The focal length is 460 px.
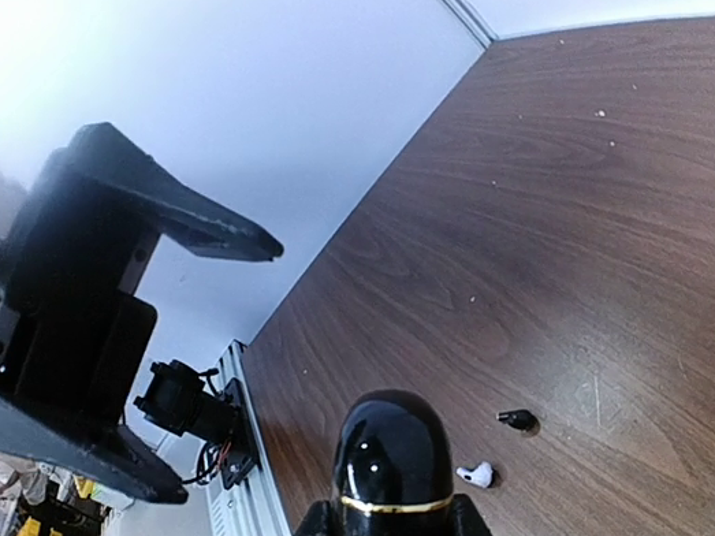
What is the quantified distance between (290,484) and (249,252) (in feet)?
1.30

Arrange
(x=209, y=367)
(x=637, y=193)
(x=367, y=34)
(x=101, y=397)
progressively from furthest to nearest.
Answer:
(x=209, y=367) > (x=367, y=34) > (x=637, y=193) > (x=101, y=397)

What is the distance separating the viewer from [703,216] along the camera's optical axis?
0.27 metres

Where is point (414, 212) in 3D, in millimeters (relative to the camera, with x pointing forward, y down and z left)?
(586, -71, -73)

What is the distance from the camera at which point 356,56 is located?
722 mm

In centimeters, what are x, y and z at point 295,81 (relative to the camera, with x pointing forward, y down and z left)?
(70.2, -29.9, 10.1)

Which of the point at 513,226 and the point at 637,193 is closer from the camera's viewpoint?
the point at 637,193

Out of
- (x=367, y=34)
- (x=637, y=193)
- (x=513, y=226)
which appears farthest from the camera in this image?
(x=367, y=34)

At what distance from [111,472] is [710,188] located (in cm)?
38.6

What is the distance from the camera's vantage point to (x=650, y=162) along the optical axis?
33.4cm

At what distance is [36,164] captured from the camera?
0.59m

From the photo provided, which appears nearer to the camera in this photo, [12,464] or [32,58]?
[32,58]

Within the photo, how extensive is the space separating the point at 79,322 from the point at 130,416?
740 millimetres

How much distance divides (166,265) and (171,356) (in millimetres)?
164

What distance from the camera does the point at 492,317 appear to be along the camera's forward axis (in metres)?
0.38

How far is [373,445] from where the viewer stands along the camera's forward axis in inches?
2.92

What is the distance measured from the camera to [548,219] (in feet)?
1.30

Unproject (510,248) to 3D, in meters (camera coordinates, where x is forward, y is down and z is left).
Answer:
(0.413, -0.019, -0.141)

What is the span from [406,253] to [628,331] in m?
0.30

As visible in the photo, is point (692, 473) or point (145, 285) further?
point (145, 285)

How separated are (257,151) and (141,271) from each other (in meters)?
0.57

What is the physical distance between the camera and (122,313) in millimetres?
166

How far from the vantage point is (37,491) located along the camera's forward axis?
2.56 metres
